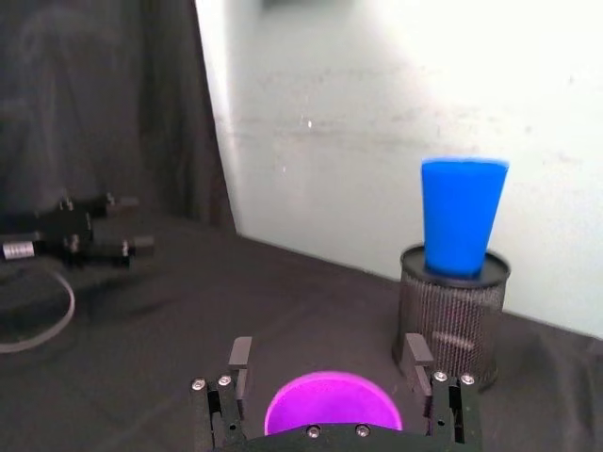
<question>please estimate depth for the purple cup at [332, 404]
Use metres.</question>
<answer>About 0.210 metres</answer>
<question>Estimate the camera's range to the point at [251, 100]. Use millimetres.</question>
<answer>About 973 millimetres</answer>
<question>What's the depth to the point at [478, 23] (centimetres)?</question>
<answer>About 61.1 centimetres</answer>
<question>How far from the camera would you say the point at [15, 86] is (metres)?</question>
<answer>About 0.693 metres</answer>
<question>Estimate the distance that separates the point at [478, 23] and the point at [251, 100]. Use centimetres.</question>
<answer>About 55.8 centimetres</answer>
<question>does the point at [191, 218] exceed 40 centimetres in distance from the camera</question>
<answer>Yes</answer>
